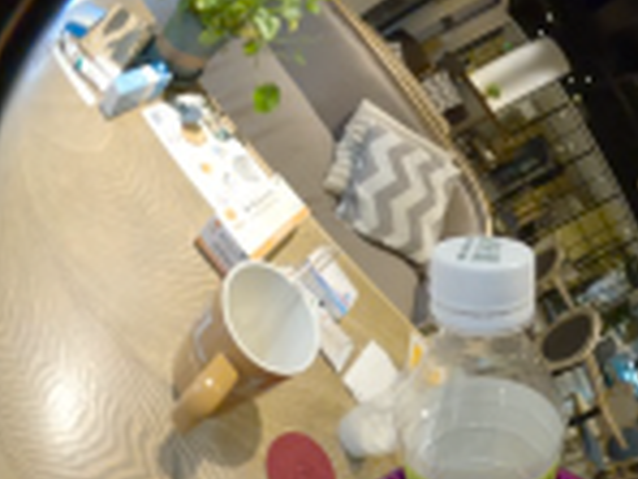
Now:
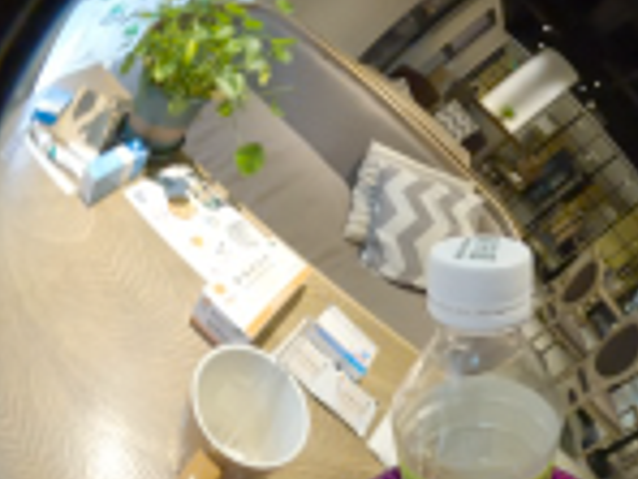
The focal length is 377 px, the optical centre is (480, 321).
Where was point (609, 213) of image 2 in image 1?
[575, 205]
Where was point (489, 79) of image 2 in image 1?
[480, 56]
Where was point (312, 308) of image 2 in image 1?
[302, 248]
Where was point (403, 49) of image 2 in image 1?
[403, 14]
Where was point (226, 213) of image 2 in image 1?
[232, 146]
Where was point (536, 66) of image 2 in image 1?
[530, 52]
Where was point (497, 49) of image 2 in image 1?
[495, 29]
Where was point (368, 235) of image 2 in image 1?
[347, 188]
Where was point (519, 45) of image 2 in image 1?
[518, 28]
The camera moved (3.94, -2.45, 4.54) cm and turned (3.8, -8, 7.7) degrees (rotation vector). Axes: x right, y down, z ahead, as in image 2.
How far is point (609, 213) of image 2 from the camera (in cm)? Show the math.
Same point in image 1: (575, 205)
Lens distortion: too large to triangulate
Estimated depth ~ 574.1 cm
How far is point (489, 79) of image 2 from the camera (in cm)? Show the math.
Same point in image 1: (480, 56)
Lens distortion: too large to triangulate
Estimated depth ~ 522.6 cm
